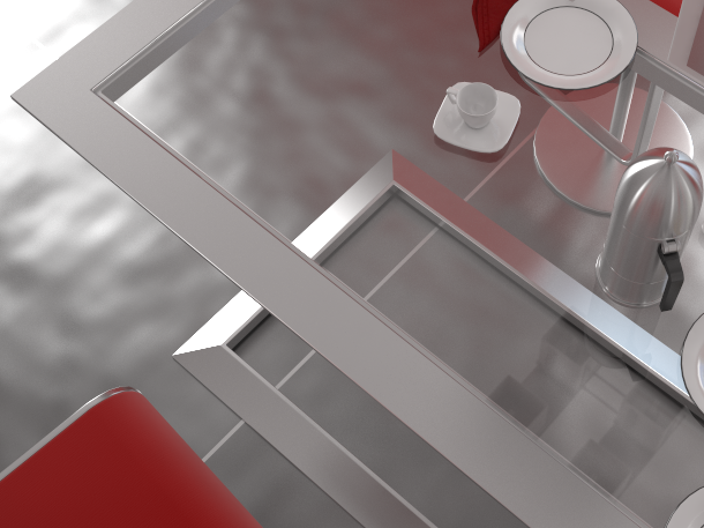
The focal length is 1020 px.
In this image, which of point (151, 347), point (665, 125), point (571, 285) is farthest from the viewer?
point (151, 347)

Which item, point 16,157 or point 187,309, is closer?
point 187,309

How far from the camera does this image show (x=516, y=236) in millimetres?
1458

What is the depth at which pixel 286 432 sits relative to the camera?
238 cm

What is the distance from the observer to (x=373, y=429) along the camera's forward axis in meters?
2.39

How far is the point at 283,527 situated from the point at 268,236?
1.02 meters

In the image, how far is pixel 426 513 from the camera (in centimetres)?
228

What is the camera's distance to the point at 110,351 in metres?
2.56

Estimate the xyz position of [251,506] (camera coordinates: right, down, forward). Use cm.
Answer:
(-23, 55, 233)

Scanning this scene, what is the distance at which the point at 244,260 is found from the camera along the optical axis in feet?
4.86

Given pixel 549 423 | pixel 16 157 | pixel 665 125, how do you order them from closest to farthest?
pixel 549 423 → pixel 665 125 → pixel 16 157

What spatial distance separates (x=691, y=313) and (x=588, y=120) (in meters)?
0.35

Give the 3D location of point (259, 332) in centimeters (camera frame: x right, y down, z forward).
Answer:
(-23, 17, 255)

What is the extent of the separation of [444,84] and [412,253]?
31 centimetres

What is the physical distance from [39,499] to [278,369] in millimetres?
942

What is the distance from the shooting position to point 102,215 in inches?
109

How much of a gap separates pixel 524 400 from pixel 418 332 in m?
0.17

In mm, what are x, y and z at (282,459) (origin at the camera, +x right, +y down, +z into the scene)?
(-162, 453, 2378)

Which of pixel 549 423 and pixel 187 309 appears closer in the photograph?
pixel 549 423

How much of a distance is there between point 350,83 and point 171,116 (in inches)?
11.0

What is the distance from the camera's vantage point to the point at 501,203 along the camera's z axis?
149 cm

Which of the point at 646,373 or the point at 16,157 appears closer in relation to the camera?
the point at 646,373

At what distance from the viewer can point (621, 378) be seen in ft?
4.38
